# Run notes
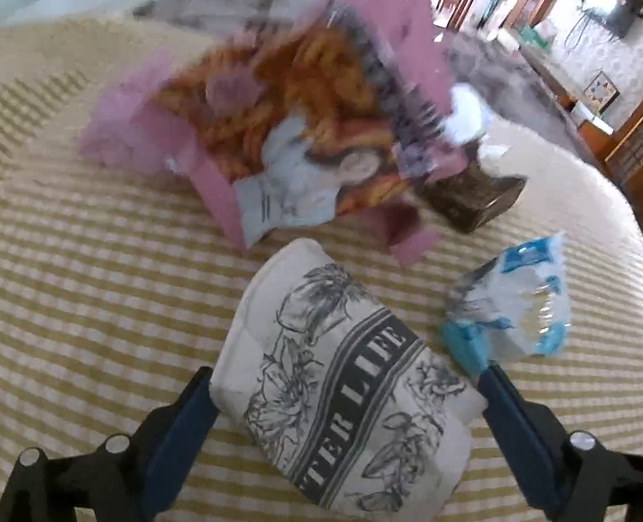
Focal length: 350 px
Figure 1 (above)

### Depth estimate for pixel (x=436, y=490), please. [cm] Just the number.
7.4

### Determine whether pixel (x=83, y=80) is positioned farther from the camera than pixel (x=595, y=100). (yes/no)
No

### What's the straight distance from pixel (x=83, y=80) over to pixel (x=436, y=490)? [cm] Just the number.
33.6

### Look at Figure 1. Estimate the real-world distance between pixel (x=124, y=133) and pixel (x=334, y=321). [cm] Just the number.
13.2

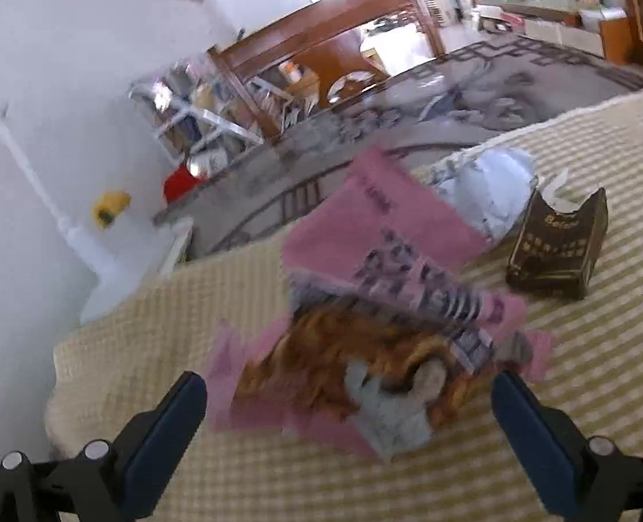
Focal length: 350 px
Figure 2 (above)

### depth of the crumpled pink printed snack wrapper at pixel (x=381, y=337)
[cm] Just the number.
9.8

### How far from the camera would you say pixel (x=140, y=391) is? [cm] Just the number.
25.5

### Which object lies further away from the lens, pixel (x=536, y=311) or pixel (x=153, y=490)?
pixel (x=536, y=311)

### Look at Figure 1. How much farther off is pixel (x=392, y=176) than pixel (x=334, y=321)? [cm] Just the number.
2.2

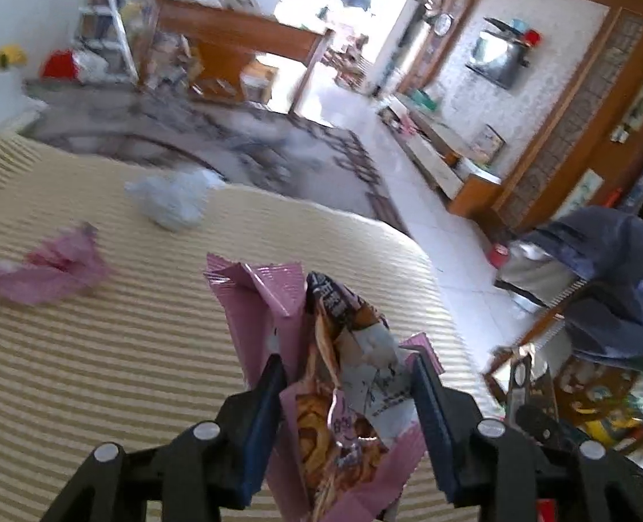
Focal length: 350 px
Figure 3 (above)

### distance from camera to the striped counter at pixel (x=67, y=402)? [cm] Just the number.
18.4

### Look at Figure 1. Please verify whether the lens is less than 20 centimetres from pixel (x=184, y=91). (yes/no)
Yes

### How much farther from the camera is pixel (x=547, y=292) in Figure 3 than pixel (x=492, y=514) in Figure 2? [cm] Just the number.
55.2

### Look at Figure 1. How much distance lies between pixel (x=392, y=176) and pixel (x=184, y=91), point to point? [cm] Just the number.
8.1

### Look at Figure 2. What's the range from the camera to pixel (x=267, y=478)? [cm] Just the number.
17.2

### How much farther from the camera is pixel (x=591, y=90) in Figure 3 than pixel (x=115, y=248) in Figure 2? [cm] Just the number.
126.7

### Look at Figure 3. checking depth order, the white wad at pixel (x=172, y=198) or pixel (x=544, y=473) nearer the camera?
pixel (x=544, y=473)

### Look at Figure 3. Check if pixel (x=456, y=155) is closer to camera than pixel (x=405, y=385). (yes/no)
No

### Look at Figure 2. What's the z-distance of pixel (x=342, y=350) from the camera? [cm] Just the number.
10.0

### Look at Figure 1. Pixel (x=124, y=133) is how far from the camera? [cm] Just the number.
14.0

